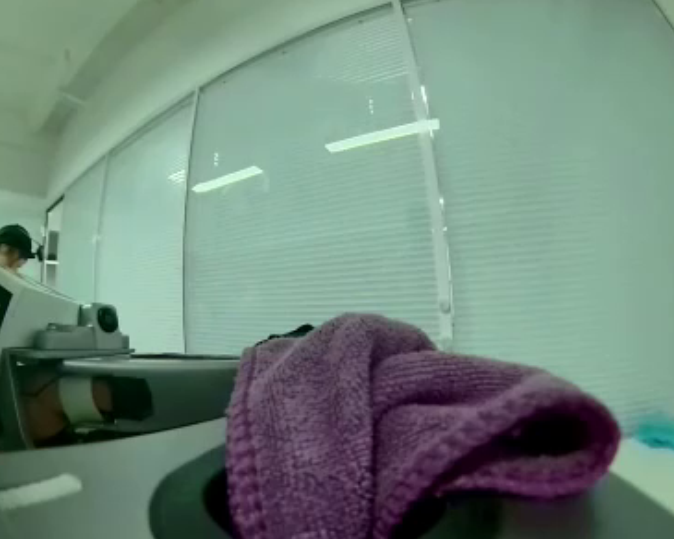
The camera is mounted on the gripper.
Q: is the camera less than 0.4 m away from the spot at pixel (288, 187)
A: No
Q: How far is the spot at pixel (545, 137) located from the spot at pixel (126, 141) in m?
A: approx 2.473 m
Q: Quick sanity check: the spot at pixel (545, 137) more than 0.3 m out from the camera?
A: Yes
Q: nearer the camera? the spot at pixel (466, 91) or the spot at pixel (183, 150)
A: Pretty sure it's the spot at pixel (466, 91).
